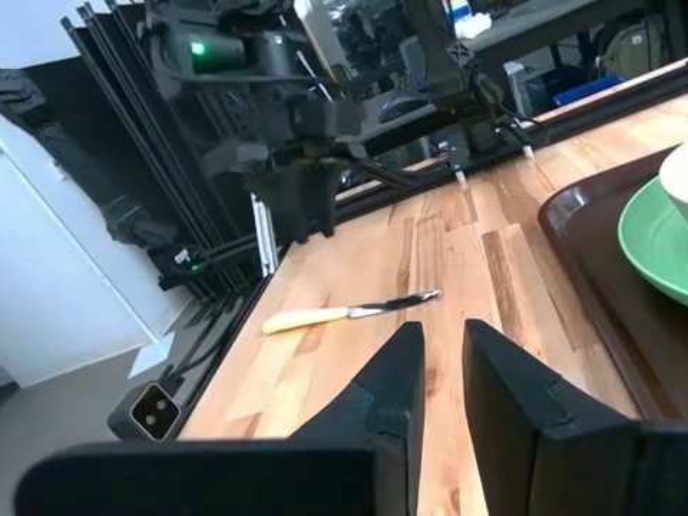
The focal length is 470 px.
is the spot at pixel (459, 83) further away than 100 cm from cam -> no
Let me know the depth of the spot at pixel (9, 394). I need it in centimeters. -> 385.2 cm
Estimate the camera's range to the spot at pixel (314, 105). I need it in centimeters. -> 43.5 cm
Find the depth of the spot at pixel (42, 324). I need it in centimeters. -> 344.9 cm
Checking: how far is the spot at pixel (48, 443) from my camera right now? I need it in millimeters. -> 2810 mm
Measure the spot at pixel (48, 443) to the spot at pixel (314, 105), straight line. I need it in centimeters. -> 313.1 cm
